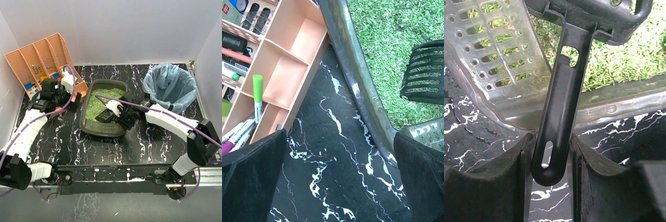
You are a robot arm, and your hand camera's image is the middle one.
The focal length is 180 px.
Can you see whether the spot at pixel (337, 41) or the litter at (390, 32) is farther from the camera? litter at (390, 32)
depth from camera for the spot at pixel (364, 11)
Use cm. 30.9
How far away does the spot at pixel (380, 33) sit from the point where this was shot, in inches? 11.7
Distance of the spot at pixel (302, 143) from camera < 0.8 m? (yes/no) Yes
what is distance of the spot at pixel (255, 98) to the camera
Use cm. 24.9
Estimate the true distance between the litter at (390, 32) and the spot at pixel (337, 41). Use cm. 10.4
